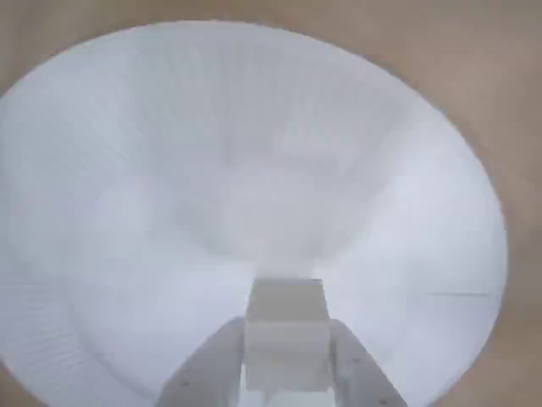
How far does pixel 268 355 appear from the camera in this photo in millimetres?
93

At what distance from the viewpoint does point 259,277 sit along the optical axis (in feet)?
0.41

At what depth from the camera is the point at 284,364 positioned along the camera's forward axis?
0.308 ft

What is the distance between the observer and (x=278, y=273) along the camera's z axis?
0.406 feet
